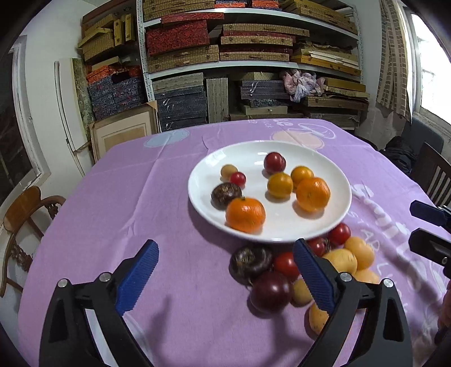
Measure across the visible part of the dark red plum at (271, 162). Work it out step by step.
Actual size ≈ 4.0 cm
Opposite edges: (263, 165), (285, 159)
Apparent size = sqrt((285 - 263)^2 + (165 - 159)^2) = 23 px
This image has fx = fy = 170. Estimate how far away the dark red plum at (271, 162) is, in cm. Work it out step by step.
Distance from the camera = focal length * actual size / apparent size = 170 * 4.0 / 23 = 29.6 cm
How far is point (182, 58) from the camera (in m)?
0.930
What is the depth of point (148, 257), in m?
0.093
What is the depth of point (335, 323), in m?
0.040
